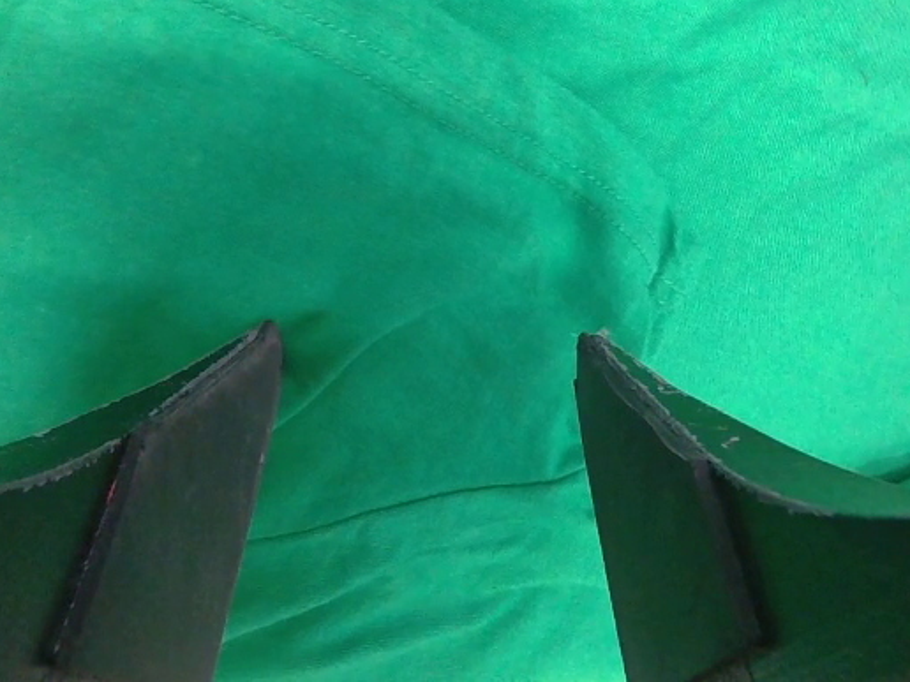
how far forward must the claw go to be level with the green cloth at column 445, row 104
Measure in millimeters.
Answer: Projected onto the approach axis, the distance from the fingertips to the green cloth comes to 46 millimetres.
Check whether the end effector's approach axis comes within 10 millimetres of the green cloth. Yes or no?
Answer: No.
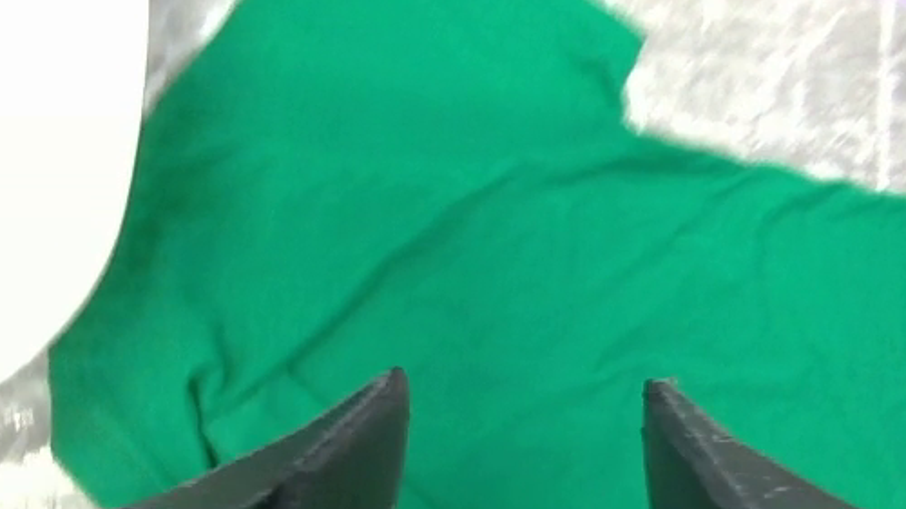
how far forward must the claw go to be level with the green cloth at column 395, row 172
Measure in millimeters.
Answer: Projected onto the approach axis, the distance from the fingertips to the green cloth comes to 158 millimetres.
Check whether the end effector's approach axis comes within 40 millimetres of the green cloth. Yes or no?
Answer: No.
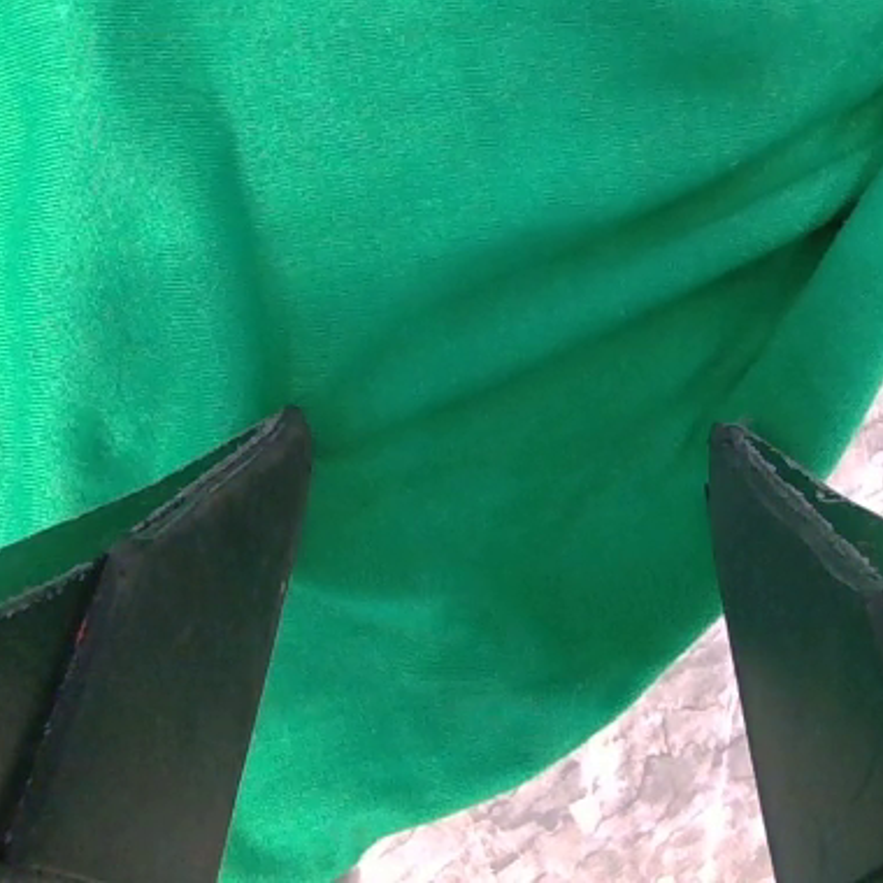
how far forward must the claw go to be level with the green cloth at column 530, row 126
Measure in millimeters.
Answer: Projected onto the approach axis, the distance from the fingertips to the green cloth comes to 37 millimetres.
